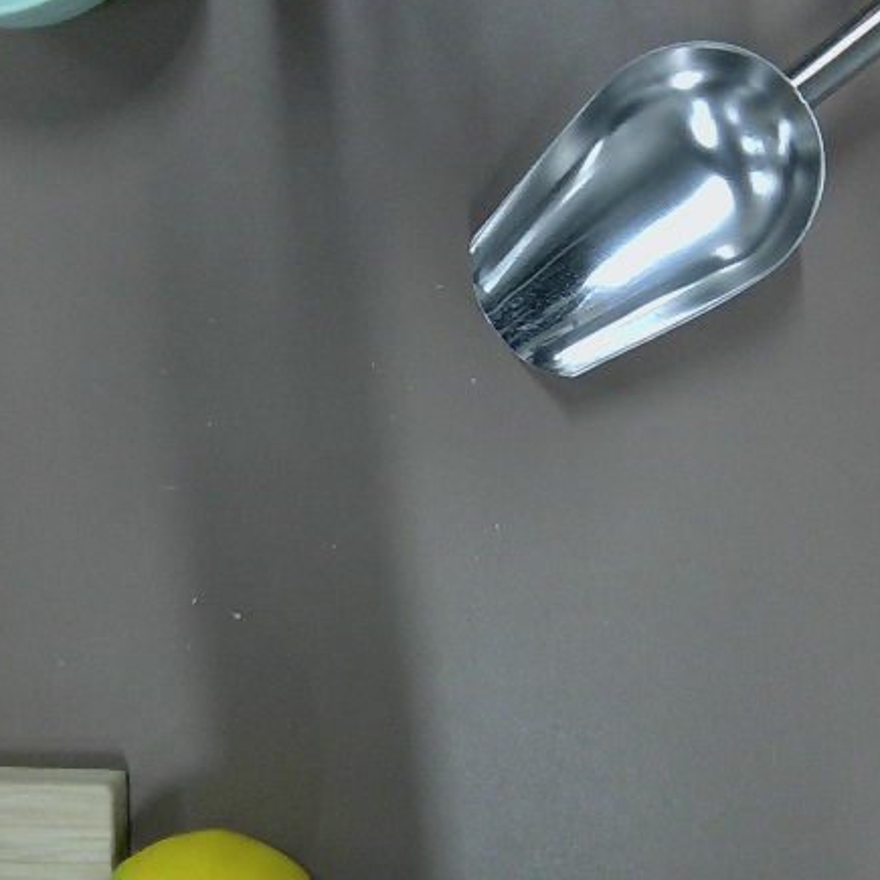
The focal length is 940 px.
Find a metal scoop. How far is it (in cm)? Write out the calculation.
Location: (674, 193)
Endpoints: (669, 47), (820, 197)
Span in the image = √((820 − 669)² + (197 − 47)²) = 213 px
Actual span ≈ 8.2 cm
Depth = focal length × actual span ÷ span in the image = 940 × 8.2 ÷ 213 = 36.2 cm
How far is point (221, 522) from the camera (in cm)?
40.4
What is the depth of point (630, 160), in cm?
37.0
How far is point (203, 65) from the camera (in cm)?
40.5
